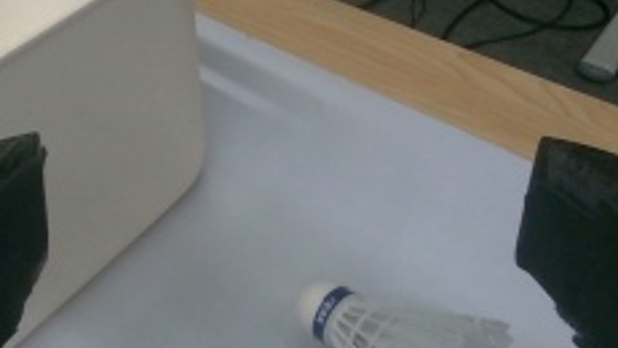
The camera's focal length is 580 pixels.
farther target (the spot at pixel (x=119, y=97), the spot at pixel (x=381, y=87)): the spot at pixel (x=381, y=87)
the spot at pixel (x=263, y=62) depth estimate: 15 inches
the spot at pixel (x=362, y=60) observed depth: 16 inches
